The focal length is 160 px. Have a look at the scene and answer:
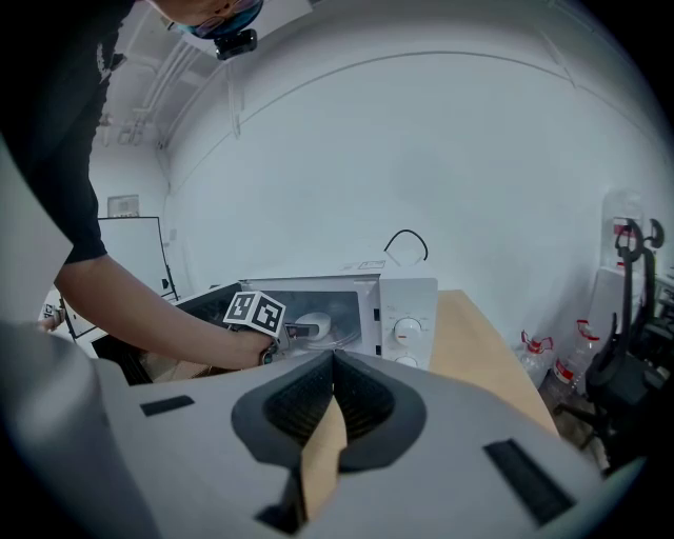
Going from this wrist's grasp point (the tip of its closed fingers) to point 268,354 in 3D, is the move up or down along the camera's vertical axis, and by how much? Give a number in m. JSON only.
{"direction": "down", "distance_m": 0.104}

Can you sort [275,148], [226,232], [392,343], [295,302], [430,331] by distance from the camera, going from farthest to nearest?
[226,232] → [275,148] → [295,302] → [392,343] → [430,331]

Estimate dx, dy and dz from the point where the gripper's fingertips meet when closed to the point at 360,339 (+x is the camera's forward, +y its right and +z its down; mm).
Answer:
(269, 68, 120)

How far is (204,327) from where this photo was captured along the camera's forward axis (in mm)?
184

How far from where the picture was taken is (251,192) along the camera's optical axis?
3.048ft

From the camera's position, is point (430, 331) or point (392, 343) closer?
point (430, 331)

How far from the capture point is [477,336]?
32.4 cm

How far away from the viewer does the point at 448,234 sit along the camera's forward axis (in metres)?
0.606

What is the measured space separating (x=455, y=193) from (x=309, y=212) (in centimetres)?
71.2

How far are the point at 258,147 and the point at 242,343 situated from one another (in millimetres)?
1172

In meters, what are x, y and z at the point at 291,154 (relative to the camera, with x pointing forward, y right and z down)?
(0.773, -0.257, -0.664)

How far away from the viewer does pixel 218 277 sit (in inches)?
50.56

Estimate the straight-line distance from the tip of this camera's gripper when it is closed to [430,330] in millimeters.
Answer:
171

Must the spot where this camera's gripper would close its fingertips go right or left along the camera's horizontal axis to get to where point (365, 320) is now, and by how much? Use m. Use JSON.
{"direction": "right", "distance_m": 0.059}

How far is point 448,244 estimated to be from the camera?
2.018 feet

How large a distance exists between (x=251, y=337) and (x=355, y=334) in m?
0.261

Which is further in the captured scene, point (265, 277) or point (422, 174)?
point (422, 174)

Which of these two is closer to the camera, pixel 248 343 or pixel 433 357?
pixel 248 343

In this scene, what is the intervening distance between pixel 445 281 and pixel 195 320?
855 mm

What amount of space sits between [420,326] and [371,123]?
882mm

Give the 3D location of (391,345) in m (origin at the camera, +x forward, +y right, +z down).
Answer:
(0.227, 0.086, 0.118)

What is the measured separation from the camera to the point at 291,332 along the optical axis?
0.990 feet

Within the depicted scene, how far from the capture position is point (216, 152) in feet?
3.230

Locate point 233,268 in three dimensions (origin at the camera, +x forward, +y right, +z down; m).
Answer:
(1.166, -0.840, -0.010)

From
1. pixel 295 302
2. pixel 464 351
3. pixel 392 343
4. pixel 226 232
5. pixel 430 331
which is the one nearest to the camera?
pixel 430 331

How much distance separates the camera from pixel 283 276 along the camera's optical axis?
0.327m

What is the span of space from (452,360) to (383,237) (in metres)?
0.562
